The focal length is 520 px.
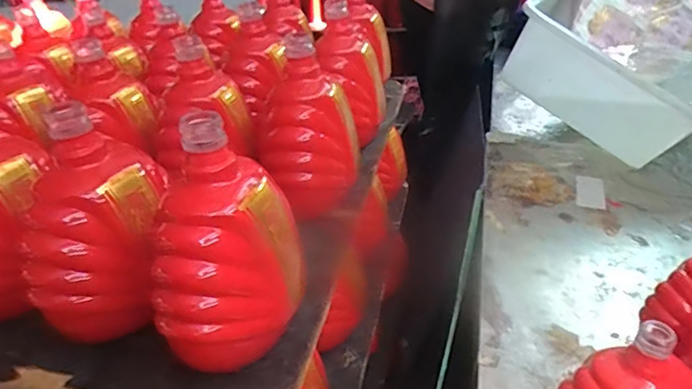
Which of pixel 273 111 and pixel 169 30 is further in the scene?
pixel 169 30

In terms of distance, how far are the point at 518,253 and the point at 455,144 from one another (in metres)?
0.718

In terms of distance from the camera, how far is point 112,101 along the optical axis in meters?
0.494

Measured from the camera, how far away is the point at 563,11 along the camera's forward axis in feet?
3.735

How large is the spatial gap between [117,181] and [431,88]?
3.903 feet

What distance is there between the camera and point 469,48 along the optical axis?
1405mm

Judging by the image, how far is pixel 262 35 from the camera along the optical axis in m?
0.605

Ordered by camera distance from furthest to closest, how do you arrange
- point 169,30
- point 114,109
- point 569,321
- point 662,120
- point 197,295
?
point 662,120 > point 569,321 > point 169,30 > point 114,109 > point 197,295

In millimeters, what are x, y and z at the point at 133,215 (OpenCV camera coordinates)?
(-148, 14, 363)

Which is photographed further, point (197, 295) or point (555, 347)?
point (555, 347)

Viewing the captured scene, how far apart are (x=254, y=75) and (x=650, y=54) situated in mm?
1002

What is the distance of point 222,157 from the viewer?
0.323 metres

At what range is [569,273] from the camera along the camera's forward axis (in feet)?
2.380

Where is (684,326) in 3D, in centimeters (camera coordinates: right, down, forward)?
(35.2, 13.8, 54.4)

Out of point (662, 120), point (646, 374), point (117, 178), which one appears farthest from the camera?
point (662, 120)

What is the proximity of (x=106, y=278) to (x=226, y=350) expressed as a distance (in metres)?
0.095

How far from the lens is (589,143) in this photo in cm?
107.0

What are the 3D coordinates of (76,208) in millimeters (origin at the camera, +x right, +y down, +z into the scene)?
(-175, 9, 339)

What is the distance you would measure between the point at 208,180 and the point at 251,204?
0.098ft

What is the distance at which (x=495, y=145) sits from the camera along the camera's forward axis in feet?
3.481

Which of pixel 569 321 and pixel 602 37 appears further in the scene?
pixel 602 37

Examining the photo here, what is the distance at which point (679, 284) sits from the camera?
554 millimetres

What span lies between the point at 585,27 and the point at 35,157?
1.161m
